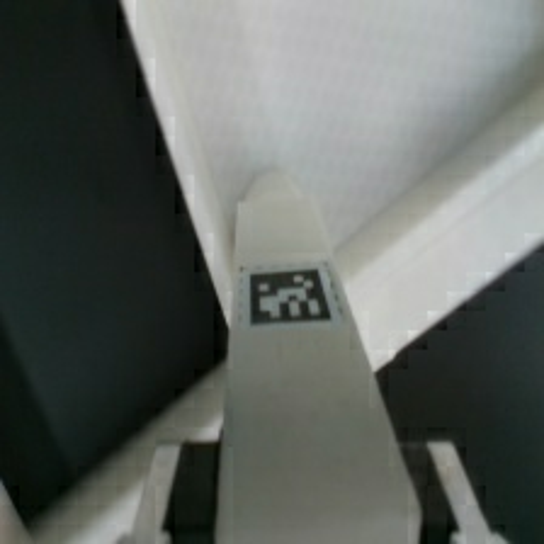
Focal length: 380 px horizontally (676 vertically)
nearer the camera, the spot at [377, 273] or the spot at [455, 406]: The spot at [377, 273]
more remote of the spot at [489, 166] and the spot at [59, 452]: The spot at [59, 452]
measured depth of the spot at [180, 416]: 188 millimetres
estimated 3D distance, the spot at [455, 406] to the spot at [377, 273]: 82 millimetres
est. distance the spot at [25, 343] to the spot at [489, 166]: 219 millimetres
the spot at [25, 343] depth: 192 millimetres
